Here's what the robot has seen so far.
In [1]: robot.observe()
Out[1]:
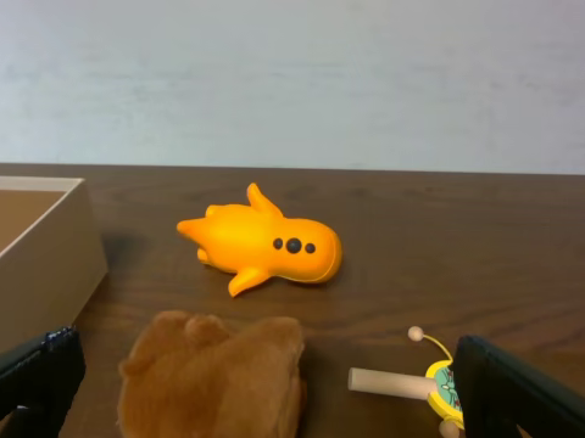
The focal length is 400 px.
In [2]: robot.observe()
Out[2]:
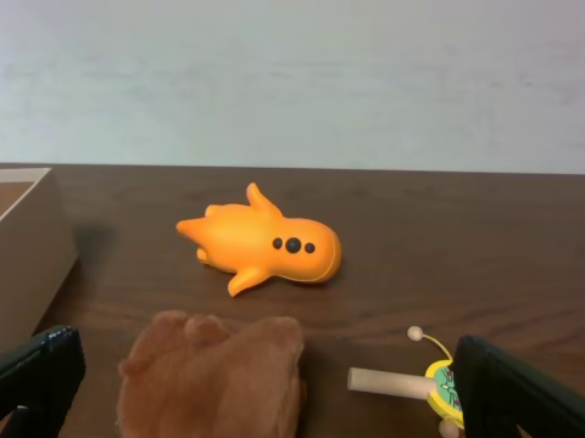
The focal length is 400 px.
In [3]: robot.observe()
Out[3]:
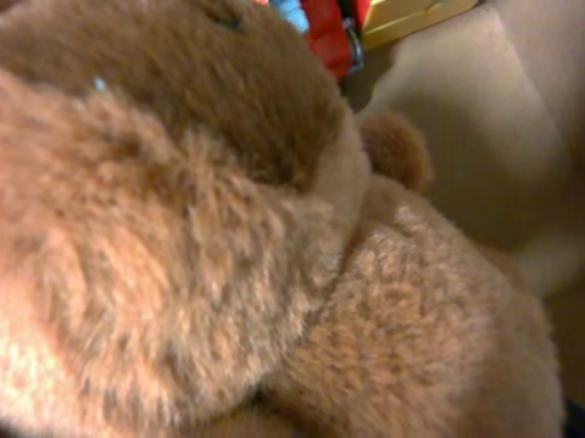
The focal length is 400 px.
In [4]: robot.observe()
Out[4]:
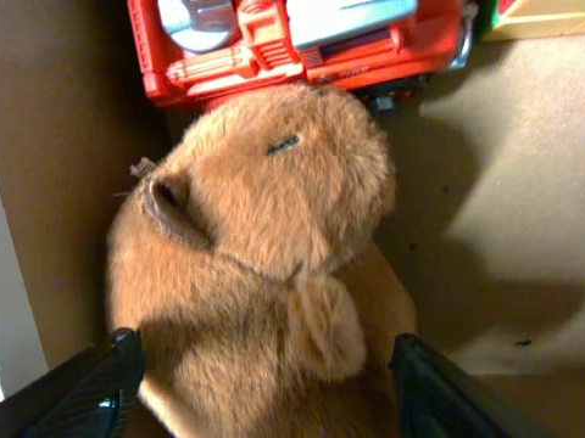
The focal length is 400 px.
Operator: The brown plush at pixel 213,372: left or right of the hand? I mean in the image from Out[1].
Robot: Left.
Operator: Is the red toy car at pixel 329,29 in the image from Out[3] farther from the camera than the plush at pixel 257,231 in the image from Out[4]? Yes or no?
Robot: Yes.
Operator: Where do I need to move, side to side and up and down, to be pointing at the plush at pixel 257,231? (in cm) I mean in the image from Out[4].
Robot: Left by 0.1 cm, up by 3.1 cm.
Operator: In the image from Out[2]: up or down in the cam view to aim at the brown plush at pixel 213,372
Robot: Down.
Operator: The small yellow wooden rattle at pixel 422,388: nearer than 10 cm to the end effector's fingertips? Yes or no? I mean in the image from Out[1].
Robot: No.
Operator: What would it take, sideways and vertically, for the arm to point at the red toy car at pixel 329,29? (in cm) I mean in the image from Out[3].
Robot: Right by 2.1 cm, up by 7.3 cm.
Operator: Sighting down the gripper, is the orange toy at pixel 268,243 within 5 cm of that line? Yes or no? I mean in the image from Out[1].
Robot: No.
